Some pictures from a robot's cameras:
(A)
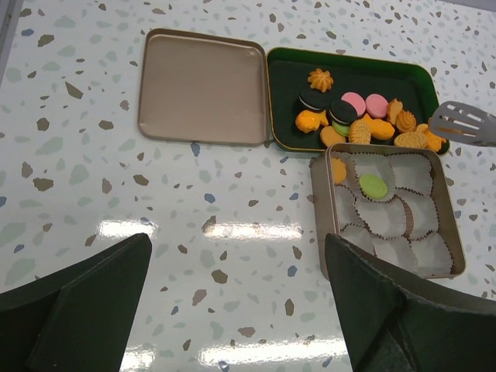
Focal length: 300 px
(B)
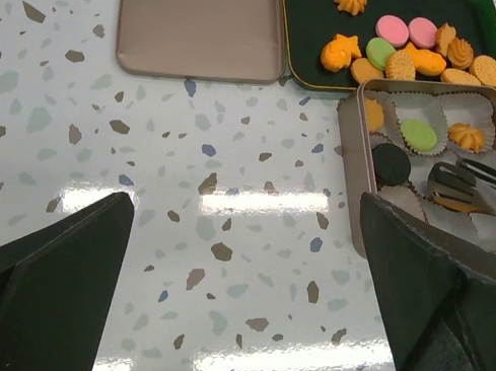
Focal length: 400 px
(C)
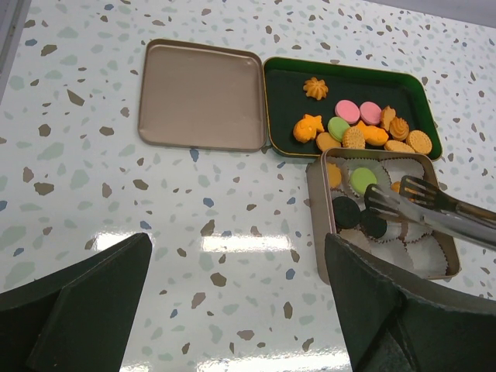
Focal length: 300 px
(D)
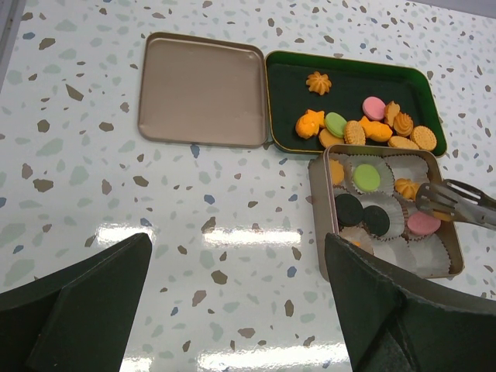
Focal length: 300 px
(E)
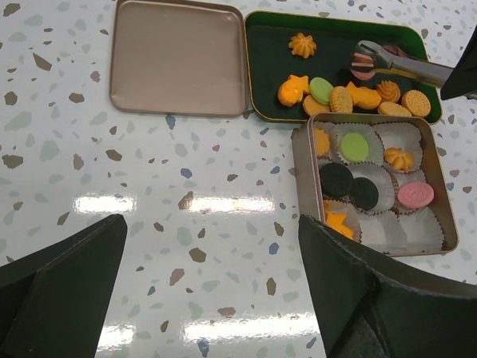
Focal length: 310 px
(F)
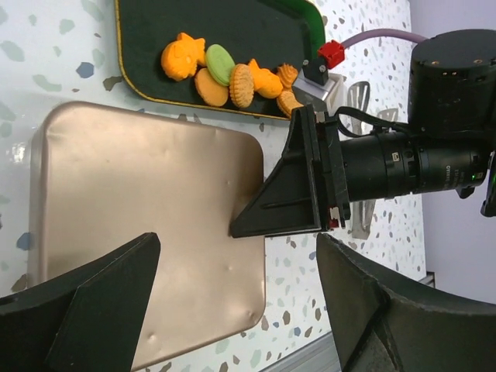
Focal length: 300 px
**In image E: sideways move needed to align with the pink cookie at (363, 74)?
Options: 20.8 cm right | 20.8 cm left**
20.8 cm right

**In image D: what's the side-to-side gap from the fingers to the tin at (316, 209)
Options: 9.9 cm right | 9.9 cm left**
9.9 cm right

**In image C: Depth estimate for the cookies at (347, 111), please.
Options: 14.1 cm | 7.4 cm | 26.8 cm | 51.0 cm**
51.0 cm

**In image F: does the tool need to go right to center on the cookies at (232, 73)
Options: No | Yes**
No

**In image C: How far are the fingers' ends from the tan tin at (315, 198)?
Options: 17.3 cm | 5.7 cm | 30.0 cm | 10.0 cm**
30.0 cm

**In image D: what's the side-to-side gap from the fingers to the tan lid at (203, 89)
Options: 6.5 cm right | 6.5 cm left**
6.5 cm left

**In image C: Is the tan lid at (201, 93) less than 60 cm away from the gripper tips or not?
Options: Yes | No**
Yes

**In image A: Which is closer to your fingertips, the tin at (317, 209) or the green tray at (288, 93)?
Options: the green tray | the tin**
the tin

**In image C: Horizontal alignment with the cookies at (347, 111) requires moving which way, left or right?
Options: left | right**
right

